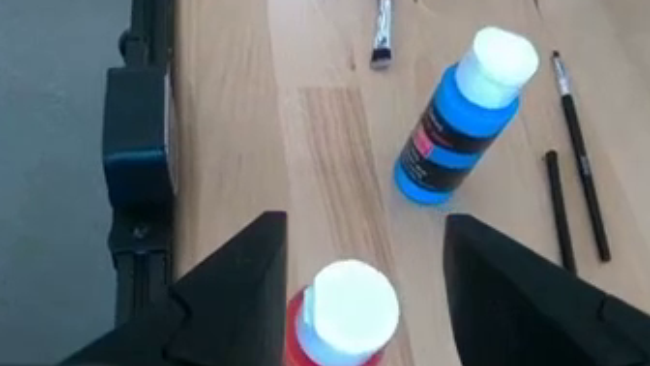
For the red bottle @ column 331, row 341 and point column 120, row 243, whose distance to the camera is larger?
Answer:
point column 120, row 243
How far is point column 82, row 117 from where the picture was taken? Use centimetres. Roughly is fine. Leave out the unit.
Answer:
121
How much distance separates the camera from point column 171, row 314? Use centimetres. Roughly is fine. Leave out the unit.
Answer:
7
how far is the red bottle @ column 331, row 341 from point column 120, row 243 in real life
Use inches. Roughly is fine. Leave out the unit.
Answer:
5
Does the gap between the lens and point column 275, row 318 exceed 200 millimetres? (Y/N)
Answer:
N
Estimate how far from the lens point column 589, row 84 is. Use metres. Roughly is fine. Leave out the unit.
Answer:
0.39
